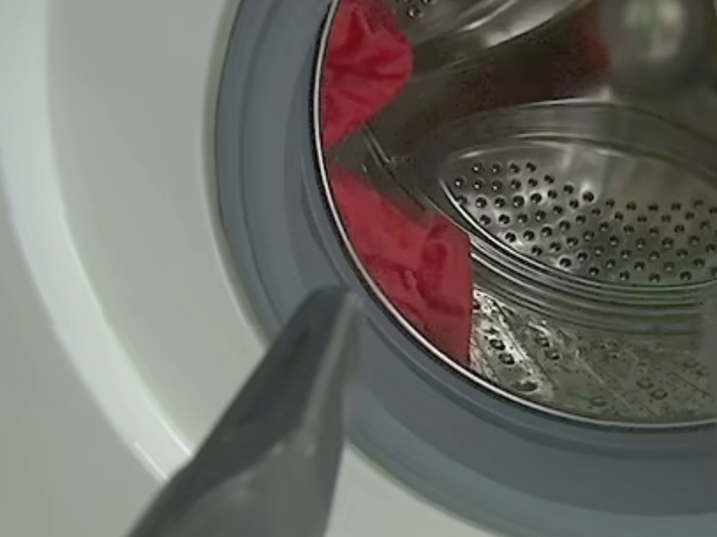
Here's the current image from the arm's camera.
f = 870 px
So how far away from us is the surface at [436, 370] in this picture, in cm?

roughly 46.0 centimetres

what depth is the surface at [263, 74] at
Answer in cm.

roughly 35.0 centimetres

Camera distance of the surface at [529, 456], in cm?

roughly 42.3 centimetres

